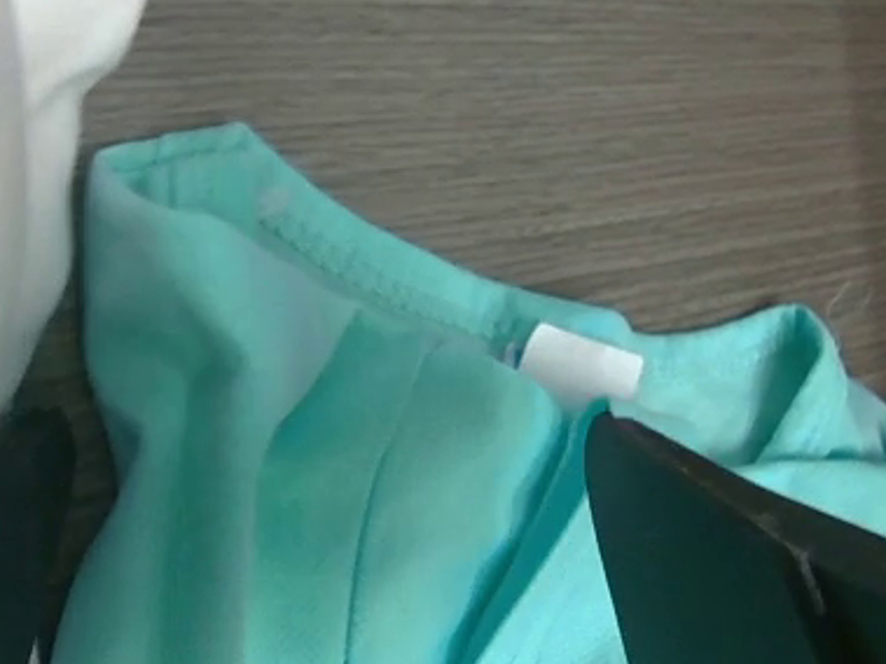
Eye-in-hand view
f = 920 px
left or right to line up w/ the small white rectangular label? right
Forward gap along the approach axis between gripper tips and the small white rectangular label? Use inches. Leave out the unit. 1.5
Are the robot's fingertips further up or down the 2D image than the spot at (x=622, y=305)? down
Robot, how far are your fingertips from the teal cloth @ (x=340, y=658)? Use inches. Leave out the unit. 1.6
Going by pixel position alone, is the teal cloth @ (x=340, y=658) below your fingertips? yes
